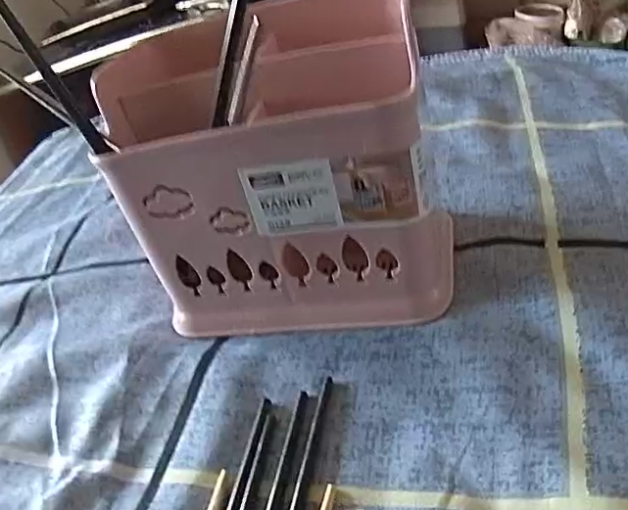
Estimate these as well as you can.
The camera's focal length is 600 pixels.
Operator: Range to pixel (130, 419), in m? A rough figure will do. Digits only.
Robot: 0.27
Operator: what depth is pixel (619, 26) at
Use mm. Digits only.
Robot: 1311
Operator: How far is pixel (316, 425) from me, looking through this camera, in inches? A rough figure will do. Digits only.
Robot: 9
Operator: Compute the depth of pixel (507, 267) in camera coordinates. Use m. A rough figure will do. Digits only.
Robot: 0.29
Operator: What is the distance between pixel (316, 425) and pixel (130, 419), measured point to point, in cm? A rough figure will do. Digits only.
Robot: 9
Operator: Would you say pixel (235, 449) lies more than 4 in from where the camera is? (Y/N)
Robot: Y.
